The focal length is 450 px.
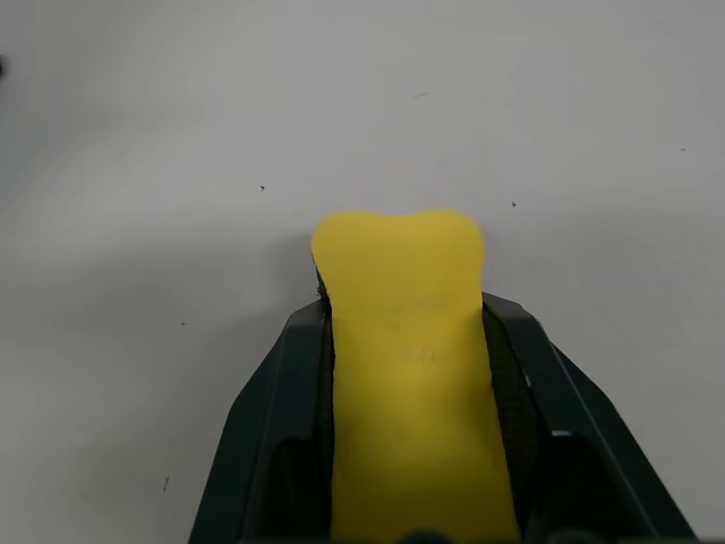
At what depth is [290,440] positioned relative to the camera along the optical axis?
0.060 metres

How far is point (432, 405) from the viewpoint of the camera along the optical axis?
8.1 centimetres

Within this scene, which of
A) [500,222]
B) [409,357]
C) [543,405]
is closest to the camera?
[543,405]

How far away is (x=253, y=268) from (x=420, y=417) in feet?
0.182

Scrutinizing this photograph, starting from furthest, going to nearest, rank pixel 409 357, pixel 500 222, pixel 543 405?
pixel 500 222, pixel 409 357, pixel 543 405

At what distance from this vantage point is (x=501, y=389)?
0.253 ft

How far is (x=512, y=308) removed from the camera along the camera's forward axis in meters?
0.087

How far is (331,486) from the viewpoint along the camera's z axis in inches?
2.80

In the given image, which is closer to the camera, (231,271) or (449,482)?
(449,482)

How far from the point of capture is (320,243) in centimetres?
9.8

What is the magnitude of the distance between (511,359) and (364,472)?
3.1cm

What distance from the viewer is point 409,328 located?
8.9 centimetres

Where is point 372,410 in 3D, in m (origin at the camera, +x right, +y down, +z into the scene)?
(0.003, 0.025, 0.080)

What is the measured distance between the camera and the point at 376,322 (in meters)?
0.089

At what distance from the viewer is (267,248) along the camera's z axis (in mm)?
114

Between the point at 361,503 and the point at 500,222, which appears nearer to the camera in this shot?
the point at 361,503

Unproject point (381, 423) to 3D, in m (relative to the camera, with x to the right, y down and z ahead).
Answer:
(0.004, 0.027, 0.079)

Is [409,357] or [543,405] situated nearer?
[543,405]

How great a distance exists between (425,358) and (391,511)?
0.089ft

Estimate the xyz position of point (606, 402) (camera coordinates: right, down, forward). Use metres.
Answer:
(0.037, 0.019, 0.065)

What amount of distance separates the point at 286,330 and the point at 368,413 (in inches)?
0.82

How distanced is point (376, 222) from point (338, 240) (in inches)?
0.40

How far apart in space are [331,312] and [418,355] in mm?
19
